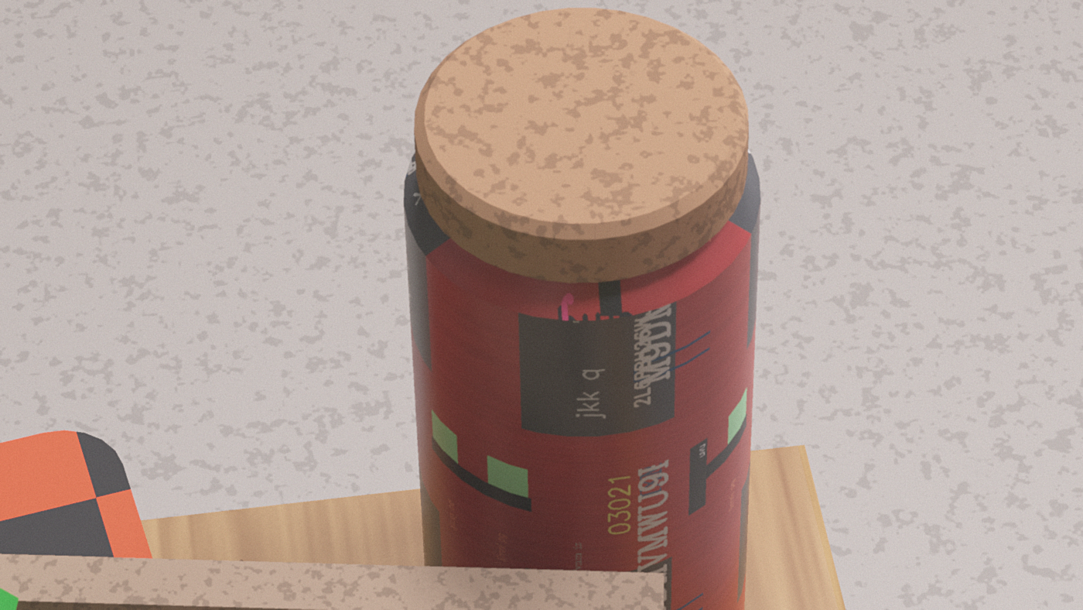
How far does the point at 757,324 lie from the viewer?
1862 millimetres

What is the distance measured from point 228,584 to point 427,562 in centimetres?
7.2

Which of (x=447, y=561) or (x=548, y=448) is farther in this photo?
(x=447, y=561)

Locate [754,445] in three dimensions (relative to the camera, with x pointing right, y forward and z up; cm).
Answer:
(10.4, 180.7, -6.8)

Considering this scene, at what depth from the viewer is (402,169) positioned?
1942mm

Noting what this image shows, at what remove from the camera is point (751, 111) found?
196.9 centimetres

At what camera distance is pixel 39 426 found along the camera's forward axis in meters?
1.82

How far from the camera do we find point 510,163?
66.7 cm

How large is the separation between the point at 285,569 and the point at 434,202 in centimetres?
7.7

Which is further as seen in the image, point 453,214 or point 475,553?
point 475,553

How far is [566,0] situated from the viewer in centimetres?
203.2

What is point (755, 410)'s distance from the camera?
182.2 centimetres

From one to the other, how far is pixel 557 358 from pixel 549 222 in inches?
1.20

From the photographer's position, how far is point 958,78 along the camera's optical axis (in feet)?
6.51

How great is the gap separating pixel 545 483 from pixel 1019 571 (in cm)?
107.6

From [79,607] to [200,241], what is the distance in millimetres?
1225

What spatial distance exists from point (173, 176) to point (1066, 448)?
1.602ft

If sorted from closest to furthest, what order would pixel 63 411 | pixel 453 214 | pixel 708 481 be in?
pixel 453 214 < pixel 708 481 < pixel 63 411

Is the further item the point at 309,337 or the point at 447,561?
the point at 309,337

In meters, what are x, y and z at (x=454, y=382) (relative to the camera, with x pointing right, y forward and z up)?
(-0.016, 0.695, -0.014)

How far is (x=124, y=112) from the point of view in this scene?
197.6cm

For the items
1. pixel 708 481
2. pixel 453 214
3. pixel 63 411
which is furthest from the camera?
pixel 63 411

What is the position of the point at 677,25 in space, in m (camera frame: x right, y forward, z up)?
(0.074, 2.017, 0.152)
